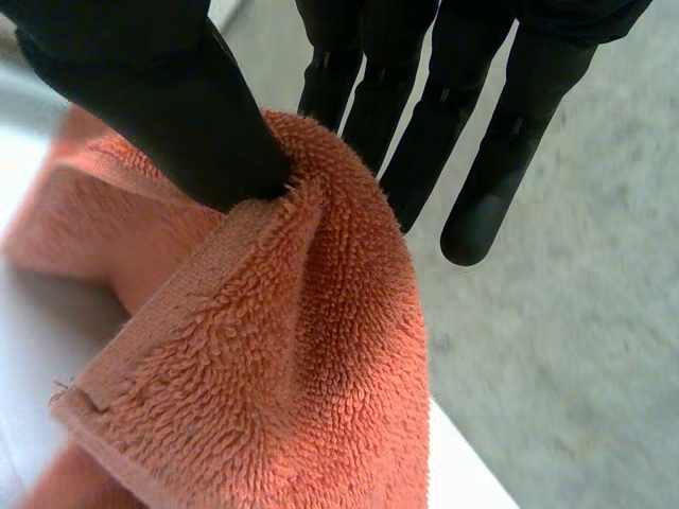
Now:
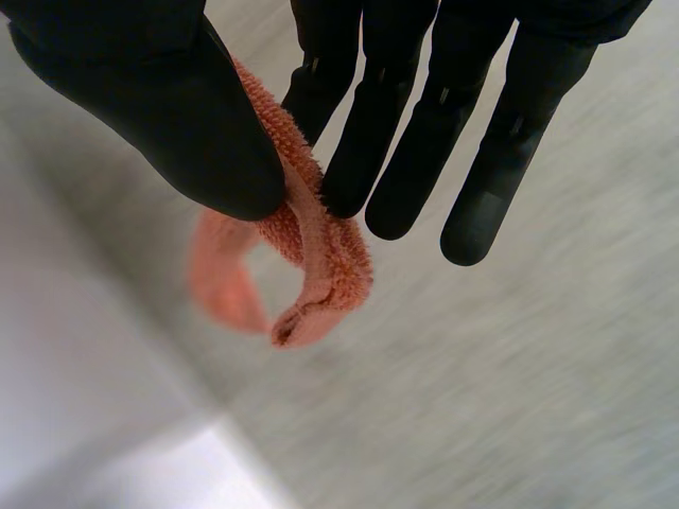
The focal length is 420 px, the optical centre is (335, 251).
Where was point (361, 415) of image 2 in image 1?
[635, 467]
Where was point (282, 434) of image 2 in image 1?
[549, 474]
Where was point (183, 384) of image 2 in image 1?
[451, 419]
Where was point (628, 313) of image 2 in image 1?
out of view
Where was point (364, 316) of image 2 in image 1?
[633, 370]
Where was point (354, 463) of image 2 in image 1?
out of view
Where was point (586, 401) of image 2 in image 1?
out of view
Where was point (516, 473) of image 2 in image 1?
out of view
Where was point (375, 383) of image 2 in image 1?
[650, 437]
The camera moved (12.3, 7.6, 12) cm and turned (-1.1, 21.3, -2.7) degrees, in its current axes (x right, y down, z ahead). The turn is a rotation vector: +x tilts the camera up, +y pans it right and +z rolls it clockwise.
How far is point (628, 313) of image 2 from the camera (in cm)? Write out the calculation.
Same point in image 1: out of view, so can't triangulate
Depth by eye ≈ 51.7 cm
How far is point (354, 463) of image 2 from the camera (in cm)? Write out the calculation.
Same point in image 1: out of view, so can't triangulate
Depth by eye ≈ 54.1 cm
